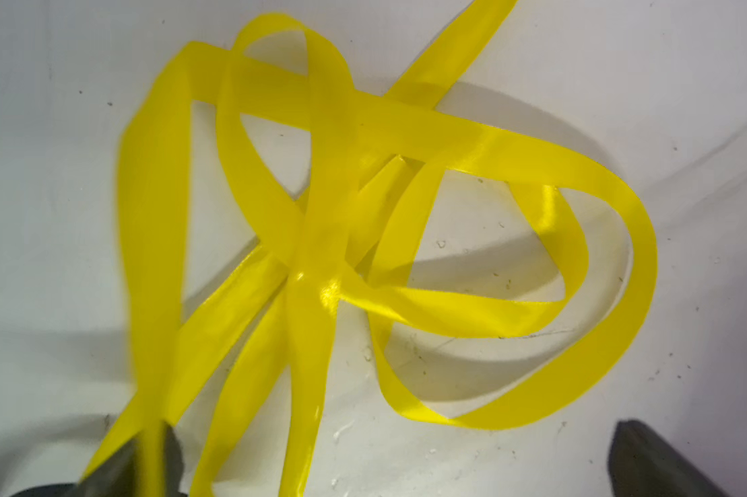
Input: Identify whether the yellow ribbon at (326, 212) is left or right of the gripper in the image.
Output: left
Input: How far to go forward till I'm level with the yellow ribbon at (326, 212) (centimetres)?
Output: 10
